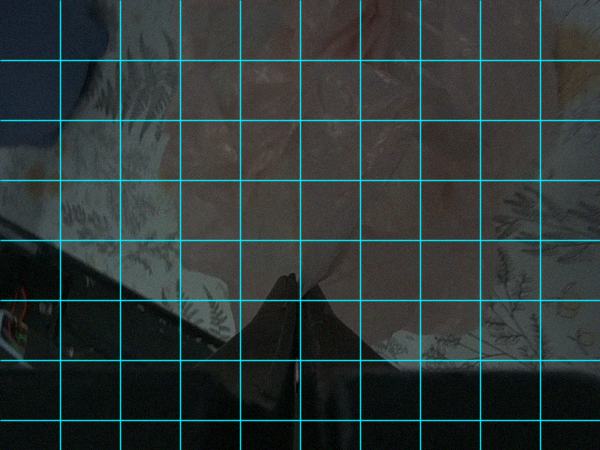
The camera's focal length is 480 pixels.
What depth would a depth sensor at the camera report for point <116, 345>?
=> ~440 millimetres
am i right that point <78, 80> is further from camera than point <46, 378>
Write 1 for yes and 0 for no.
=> 1
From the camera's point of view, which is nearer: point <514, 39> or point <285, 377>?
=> point <285, 377>
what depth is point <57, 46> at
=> ~429 millimetres
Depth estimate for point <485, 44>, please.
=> ~260 millimetres
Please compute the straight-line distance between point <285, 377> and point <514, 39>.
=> ~253 millimetres
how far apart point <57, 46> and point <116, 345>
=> ~275 millimetres
